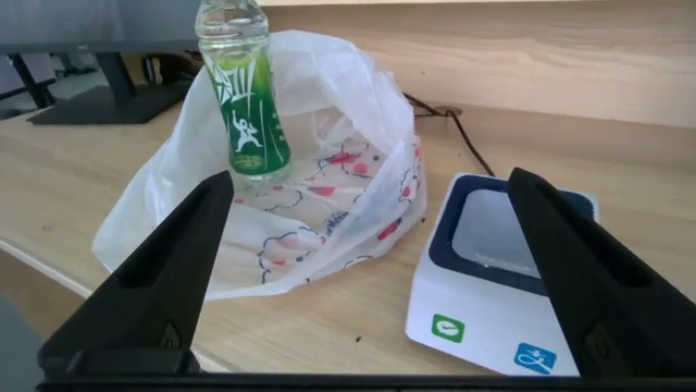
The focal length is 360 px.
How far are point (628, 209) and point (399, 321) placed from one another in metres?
0.253

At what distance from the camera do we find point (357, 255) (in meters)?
0.288

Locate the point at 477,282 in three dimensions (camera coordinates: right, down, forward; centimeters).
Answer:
(7.4, 4.9, 20.1)

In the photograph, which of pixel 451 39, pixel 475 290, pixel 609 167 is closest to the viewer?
pixel 475 290

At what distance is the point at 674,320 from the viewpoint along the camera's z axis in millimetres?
65

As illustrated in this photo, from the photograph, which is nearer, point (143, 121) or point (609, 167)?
point (609, 167)

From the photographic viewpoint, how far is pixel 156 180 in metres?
0.335

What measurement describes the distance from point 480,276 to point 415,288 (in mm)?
37

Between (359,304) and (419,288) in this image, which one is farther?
(359,304)

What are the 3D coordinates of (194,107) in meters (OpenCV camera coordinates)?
(-0.167, -0.096, 0.392)

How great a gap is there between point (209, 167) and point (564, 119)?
485mm

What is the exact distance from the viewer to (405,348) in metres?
0.241

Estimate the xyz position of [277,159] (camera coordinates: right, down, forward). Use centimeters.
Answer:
(-7.8, -4.1, 40.8)

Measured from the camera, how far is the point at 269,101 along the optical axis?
379mm

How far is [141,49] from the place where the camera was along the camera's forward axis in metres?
0.614

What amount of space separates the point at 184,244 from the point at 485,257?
7.14 inches

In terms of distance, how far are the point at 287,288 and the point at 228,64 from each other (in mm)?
219

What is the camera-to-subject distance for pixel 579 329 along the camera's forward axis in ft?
0.271

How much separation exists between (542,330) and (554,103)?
44.4cm

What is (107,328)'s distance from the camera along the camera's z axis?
0.066m

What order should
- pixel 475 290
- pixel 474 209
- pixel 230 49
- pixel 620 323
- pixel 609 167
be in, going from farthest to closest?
pixel 609 167 > pixel 230 49 > pixel 474 209 > pixel 475 290 > pixel 620 323

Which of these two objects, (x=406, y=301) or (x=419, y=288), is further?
(x=406, y=301)

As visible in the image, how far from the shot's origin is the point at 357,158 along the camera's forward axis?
0.451 meters
